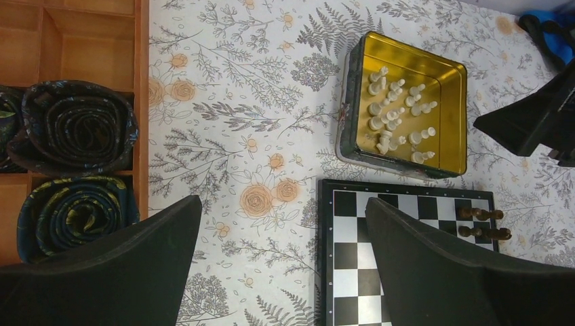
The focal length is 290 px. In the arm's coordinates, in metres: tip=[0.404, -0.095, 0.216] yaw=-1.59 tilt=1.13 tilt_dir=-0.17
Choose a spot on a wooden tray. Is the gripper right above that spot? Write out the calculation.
Wooden tray: pixel (70, 39)
Where the gripper would land: (234, 220)
Gap right in the image ≈ -0.192 m
Gap up in the image ≈ 0.196 m
Image right, in the arm's axes = (cos(yaw), sin(yaw)) = (cos(-1.59), sin(-1.59)) = (-0.019, -1.000)
Image up, in the arm's axes = (-sin(yaw), cos(yaw)) = (1.000, -0.019)
Move = gap right × image right + gap up × image up = -0.192 × (-0.019, -1.000) + 0.196 × (1.000, -0.019) = (0.200, 0.188) m
New position = tip + move = (0.404, -0.095) + (0.200, 0.188) = (0.604, 0.093) m
Length of the move = √(0.200² + 0.188²) = 0.274 m
Lined up (within 0.02 m)? 0.274 ≥ 0.02, so no
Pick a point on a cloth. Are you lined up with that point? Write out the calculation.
Cloth: pixel (76, 138)
Where the gripper would land: (234, 220)
Gap right in the image ≈ -0.159 m
Gap up in the image ≈ 0.074 m
Image right, in the arm's axes = (cos(yaw), sin(yaw)) = (cos(-1.59), sin(-1.59)) = (-0.019, -1.000)
Image up, in the arm's axes = (-sin(yaw), cos(yaw)) = (1.000, -0.019)
Move = gap right × image right + gap up × image up = -0.159 × (-0.019, -1.000) + 0.074 × (1.000, -0.019) = (0.077, 0.158) m
New position = tip + move = (0.404, -0.095) + (0.077, 0.158) = (0.481, 0.063) m
Length of the move = √(0.077² + 0.158²) = 0.176 m
Lined up (within 0.02 m)? 0.176 ≥ 0.02, so no
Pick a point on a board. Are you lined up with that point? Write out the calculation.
Board: pixel (354, 297)
Where the gripper would land: (234, 220)
Gap right in the image ≈ 0.144 m
Gap up in the image ≈ -0.089 m
Image right, in the arm's axes = (cos(yaw), sin(yaw)) = (cos(-1.59), sin(-1.59)) = (-0.019, -1.000)
Image up, in the arm's axes = (-sin(yaw), cos(yaw)) = (1.000, -0.019)
Move = gap right × image right + gap up × image up = 0.144 × (-0.019, -1.000) + (-0.089) × (1.000, -0.019) = (-0.092, -0.142) m
New position = tip + move = (0.404, -0.095) + (-0.092, -0.142) = (0.312, -0.237) m
Length of the move = √((-0.092)² + (-0.142)²) = 0.169 m
Lined up (within 0.02 m)? 0.169 ≥ 0.02, so no
